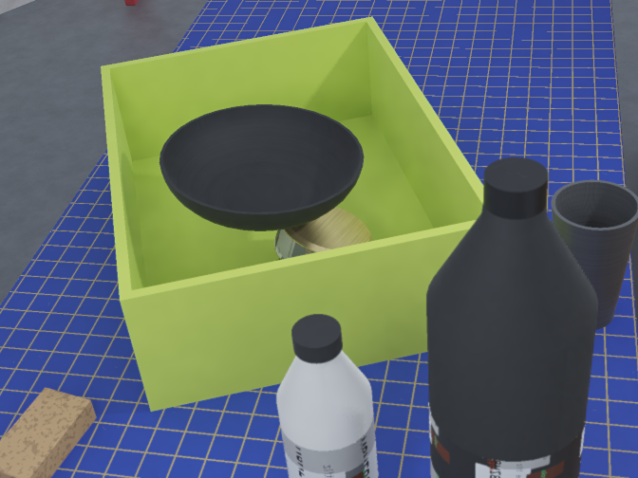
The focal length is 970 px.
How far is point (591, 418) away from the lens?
2.435 ft

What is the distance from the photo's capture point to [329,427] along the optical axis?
588 mm

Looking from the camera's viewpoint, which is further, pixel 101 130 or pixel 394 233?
pixel 101 130

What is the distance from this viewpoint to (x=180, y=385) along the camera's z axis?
0.777 metres

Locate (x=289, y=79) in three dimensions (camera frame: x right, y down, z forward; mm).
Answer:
(-33, -178, 1077)

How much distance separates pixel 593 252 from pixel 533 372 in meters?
0.302

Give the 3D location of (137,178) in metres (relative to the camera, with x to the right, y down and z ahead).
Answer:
(-0.201, -0.067, 1.063)

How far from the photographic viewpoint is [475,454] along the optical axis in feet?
1.734

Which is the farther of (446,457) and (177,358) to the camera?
(177,358)

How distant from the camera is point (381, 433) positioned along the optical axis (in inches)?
29.43

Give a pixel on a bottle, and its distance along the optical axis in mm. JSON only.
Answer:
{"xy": [510, 340], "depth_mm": 475}

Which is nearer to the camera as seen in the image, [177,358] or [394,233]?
[177,358]

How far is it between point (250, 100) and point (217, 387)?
15.92 inches

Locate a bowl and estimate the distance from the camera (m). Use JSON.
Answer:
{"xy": [261, 166], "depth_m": 0.911}

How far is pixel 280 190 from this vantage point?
2.893 feet

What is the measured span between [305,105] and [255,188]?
245 mm

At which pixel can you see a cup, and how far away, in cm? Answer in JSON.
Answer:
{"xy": [598, 244], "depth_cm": 75.2}

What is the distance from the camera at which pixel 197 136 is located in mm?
899

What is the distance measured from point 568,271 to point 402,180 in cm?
54.1

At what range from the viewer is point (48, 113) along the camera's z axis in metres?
2.763
